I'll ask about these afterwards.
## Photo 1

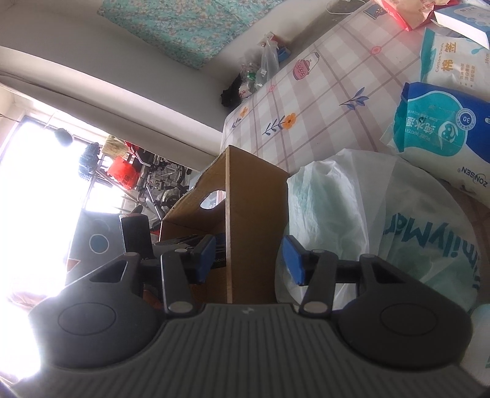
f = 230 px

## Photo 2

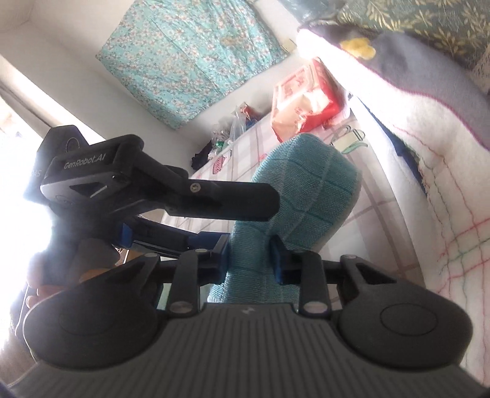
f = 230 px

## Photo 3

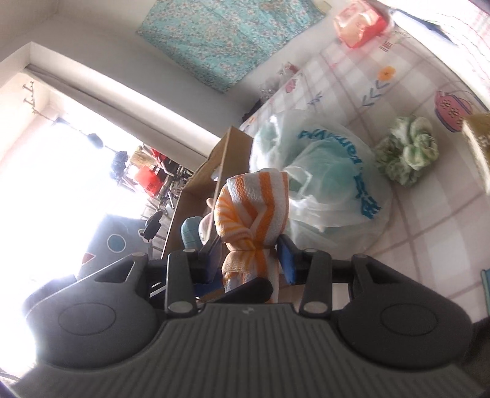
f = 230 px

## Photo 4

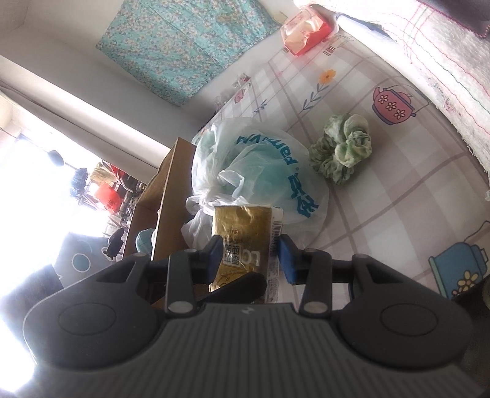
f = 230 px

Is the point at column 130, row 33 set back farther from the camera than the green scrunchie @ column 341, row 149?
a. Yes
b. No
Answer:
a
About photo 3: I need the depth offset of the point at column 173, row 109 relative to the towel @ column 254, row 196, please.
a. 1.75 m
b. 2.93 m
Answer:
a
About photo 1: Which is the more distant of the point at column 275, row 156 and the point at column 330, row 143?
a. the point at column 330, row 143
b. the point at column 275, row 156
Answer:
b
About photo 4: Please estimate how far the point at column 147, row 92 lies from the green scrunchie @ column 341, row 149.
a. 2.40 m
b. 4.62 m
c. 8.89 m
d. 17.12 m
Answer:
a
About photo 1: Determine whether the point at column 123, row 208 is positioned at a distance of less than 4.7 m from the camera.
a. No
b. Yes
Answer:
b
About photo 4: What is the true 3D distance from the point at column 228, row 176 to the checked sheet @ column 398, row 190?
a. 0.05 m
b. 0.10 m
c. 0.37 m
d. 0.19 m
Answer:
d
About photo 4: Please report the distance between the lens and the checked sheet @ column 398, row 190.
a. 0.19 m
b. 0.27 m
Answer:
a
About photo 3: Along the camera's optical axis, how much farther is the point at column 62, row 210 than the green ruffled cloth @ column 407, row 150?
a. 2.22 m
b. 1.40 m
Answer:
a
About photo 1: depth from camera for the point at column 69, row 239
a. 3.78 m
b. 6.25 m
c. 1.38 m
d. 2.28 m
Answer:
d
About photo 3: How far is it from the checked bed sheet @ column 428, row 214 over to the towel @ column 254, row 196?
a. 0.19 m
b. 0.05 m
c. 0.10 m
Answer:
a
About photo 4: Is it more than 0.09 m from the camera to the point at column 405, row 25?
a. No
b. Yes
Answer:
b
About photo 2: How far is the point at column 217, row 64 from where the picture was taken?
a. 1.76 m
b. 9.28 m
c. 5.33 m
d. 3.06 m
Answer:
a
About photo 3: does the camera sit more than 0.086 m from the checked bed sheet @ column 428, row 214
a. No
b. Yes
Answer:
b
